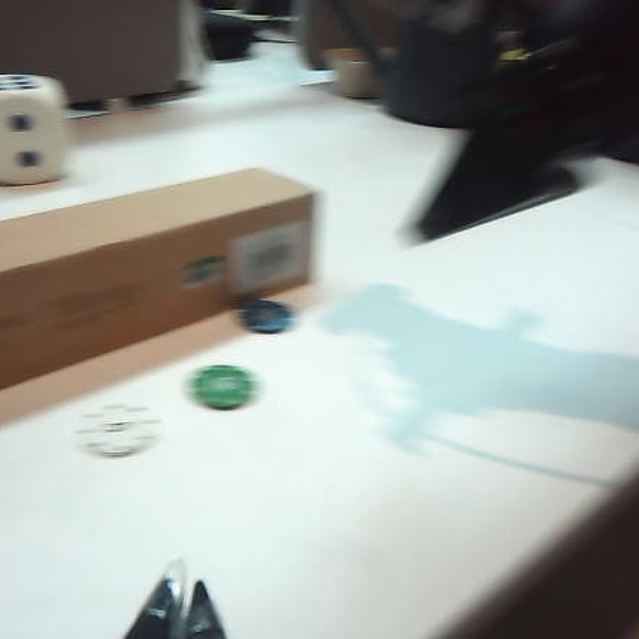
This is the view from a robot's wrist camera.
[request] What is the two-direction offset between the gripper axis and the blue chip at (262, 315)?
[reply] 1.8 cm right / 10.7 cm down
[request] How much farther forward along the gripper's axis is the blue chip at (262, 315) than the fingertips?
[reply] 31.3 cm
